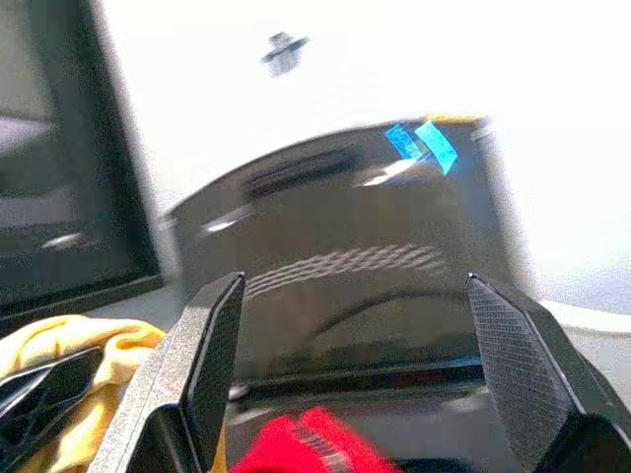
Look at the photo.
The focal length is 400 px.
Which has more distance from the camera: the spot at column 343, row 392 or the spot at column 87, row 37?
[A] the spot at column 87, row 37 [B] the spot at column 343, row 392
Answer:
A
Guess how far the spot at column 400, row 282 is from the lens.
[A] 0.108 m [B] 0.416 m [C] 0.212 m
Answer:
B
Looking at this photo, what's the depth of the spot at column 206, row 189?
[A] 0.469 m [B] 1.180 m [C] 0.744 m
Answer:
A
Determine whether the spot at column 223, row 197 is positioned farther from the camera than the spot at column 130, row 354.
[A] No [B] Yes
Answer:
B
